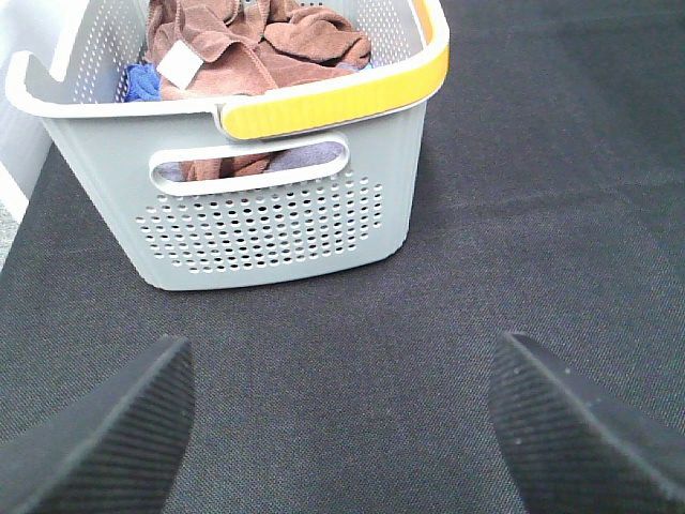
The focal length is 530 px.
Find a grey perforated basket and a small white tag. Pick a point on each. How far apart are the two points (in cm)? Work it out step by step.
Grey perforated basket: at (279, 225), depth ≈ 38.1 cm
Small white tag: at (183, 66), depth ≈ 44.4 cm
Offset in the image plane ≈ 15.9 cm
Depth offset = 44.4 - 38.1 = 6.3 cm
Total distance = √(offset in the image plane² + depth offset²) = √(15.9² + 6.3²) = 17.1 cm
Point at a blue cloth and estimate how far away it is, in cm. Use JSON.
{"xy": [137, 80], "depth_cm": 49.7}
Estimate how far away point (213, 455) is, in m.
0.353
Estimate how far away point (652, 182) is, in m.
0.497
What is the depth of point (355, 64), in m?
0.555
